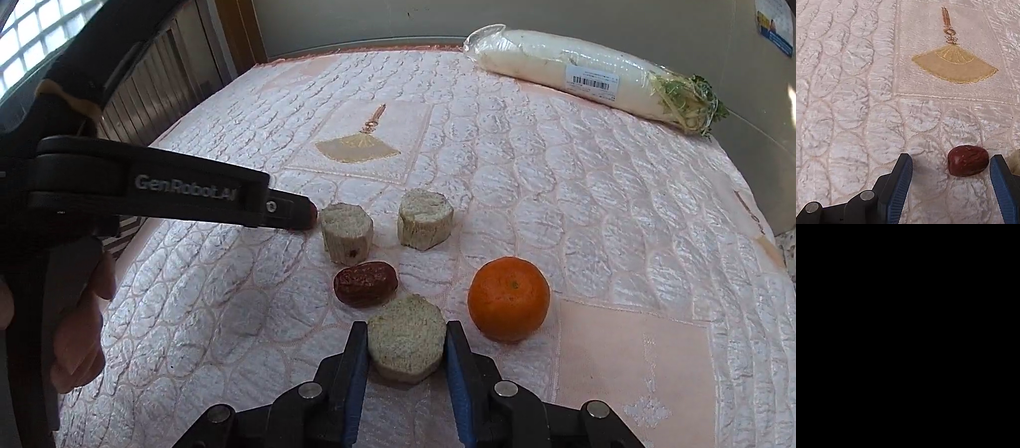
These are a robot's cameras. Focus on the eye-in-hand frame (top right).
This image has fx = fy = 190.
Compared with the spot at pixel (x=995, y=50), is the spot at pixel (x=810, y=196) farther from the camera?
no
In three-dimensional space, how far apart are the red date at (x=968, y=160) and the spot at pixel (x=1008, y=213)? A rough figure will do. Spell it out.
forty-eight millimetres
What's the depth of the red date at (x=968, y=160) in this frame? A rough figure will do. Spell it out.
one hundred thirteen millimetres
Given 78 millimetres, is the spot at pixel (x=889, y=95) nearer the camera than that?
no
